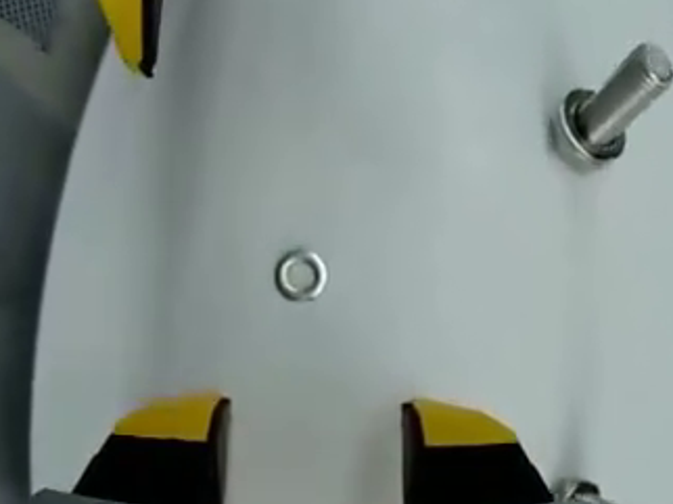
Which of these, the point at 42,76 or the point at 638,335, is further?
the point at 42,76

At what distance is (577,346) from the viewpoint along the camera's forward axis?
164mm

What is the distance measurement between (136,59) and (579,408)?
0.647 ft

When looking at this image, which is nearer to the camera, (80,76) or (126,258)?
(126,258)

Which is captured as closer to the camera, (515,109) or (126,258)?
(126,258)

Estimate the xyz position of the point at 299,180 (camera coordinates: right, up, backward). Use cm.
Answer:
(-1.4, 2.8, -17.4)

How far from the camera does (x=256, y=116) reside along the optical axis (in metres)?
0.18

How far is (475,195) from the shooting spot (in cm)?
17.6

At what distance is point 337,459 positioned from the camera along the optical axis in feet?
0.50

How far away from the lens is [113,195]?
170mm

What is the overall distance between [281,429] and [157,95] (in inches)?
6.00

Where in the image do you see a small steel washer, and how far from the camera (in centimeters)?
(299, 275), 16.6 centimeters

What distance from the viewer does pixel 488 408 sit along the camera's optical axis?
158mm

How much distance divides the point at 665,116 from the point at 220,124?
0.789 ft

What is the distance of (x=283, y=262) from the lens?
16.7cm

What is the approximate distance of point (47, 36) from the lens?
0.21 meters

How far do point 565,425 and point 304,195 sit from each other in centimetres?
14.5

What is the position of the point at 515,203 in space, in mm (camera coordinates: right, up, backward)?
(76, 19, -176)
